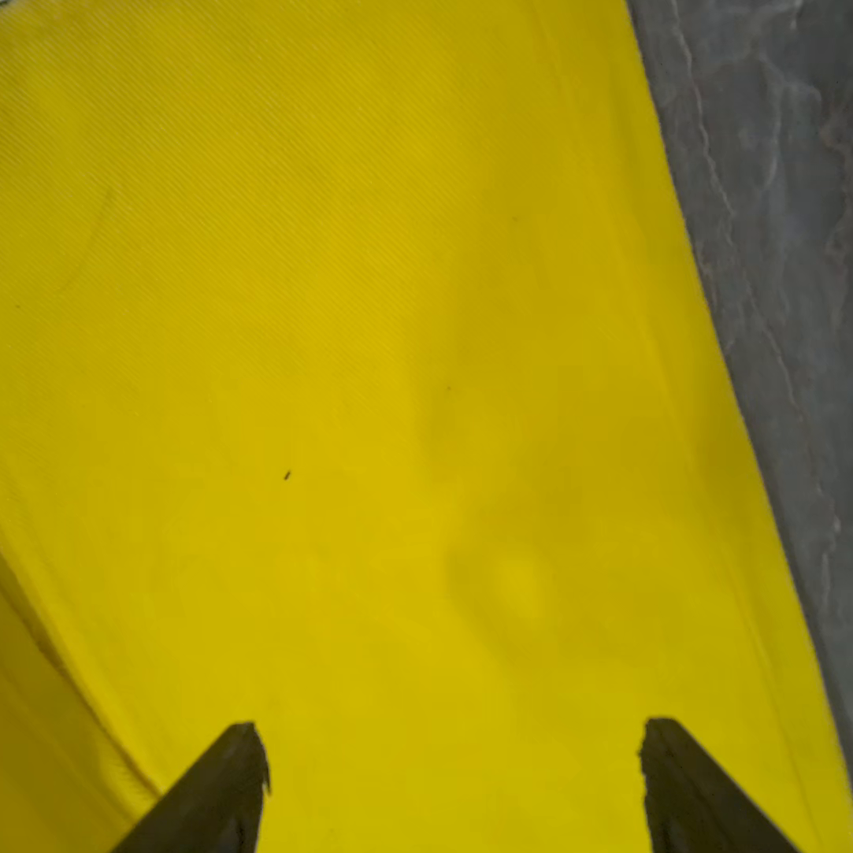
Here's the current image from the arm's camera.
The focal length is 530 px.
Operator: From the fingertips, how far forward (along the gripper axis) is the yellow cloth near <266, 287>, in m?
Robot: Roughly 0.079 meters.
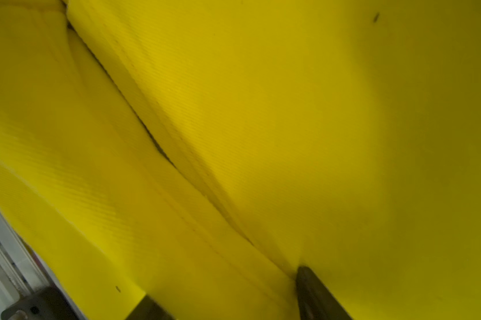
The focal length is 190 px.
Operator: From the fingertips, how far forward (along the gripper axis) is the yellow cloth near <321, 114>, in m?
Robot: Roughly 0.017 meters.
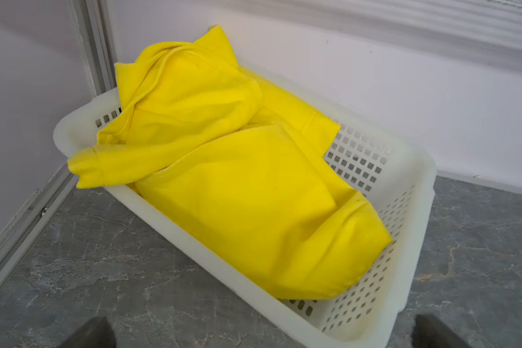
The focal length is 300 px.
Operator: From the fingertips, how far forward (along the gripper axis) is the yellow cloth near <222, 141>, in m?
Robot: Roughly 0.206 meters.
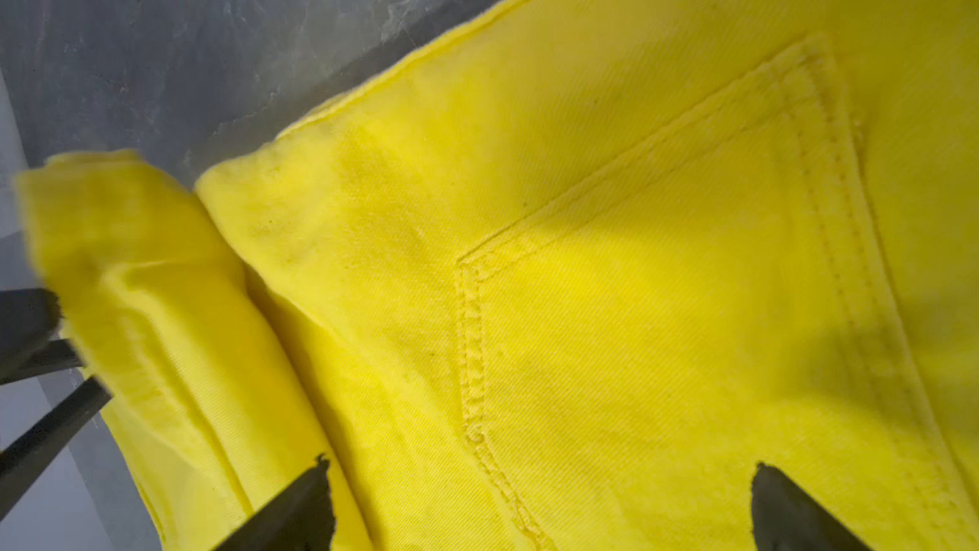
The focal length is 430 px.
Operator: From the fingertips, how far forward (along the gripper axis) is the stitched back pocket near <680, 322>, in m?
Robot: Roughly 0.037 meters.
